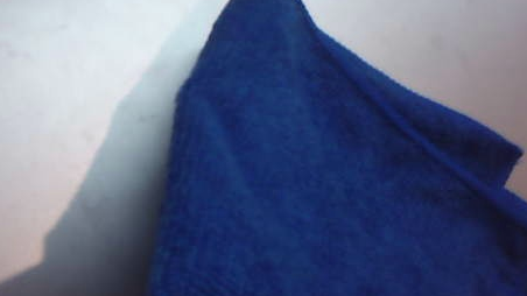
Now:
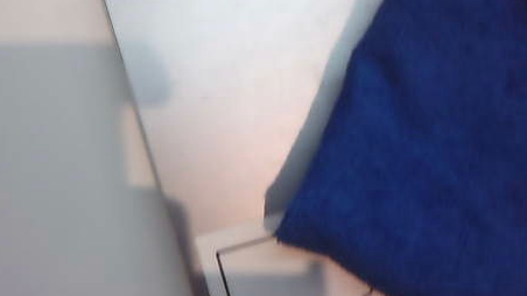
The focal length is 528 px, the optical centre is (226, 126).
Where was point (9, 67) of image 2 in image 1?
out of view
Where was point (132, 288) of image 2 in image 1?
out of view
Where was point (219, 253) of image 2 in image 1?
out of view
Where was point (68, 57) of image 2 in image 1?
out of view
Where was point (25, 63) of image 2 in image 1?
out of view
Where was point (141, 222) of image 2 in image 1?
out of view
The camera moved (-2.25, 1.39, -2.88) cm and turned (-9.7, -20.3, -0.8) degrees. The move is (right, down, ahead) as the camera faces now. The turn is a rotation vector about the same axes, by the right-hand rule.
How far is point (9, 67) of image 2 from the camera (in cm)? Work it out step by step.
Same point in image 1: out of view, so can't triangulate
Depth by eye ≈ 24.2 cm
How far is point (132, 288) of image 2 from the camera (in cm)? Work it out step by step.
Same point in image 1: out of view, so can't triangulate
Depth by eye ≈ 23.5 cm
